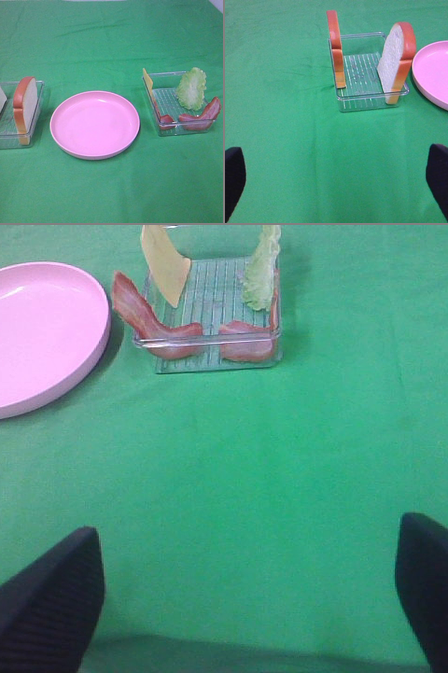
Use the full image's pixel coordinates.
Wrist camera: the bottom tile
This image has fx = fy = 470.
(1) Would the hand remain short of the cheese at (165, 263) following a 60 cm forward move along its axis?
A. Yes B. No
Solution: B.
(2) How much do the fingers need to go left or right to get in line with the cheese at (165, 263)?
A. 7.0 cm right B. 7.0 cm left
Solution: B.
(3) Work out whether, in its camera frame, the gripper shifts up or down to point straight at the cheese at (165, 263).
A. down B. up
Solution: B.
